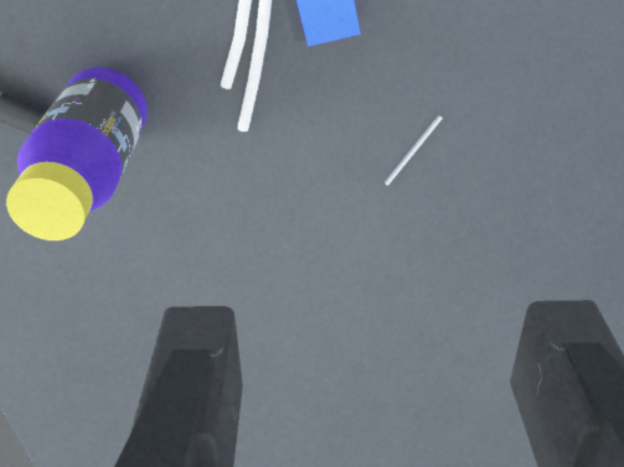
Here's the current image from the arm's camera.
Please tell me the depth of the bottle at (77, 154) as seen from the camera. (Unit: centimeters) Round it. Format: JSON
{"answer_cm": 27}
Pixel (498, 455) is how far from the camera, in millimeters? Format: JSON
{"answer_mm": 527}
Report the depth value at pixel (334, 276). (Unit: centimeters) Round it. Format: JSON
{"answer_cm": 41}
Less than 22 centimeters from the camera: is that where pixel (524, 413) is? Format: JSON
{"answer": true}
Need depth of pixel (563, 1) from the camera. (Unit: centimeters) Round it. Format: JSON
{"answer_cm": 32}
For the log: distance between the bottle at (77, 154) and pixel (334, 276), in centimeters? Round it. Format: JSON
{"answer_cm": 19}
